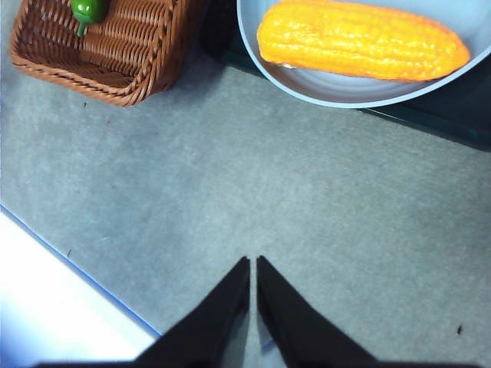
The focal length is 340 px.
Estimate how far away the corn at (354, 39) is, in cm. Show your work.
Physical size ≈ 13.0 cm
Edge pixels: (260, 26), (469, 55)
Size in pixels = √((469 − 260)² + (55 − 26)²) = 211 px
Distance from the camera = focal length × physical size / size in pixels = 340 × 13.0 / 211 = 20.9 cm
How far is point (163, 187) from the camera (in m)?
0.317
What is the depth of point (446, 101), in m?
0.228
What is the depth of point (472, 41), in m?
0.213
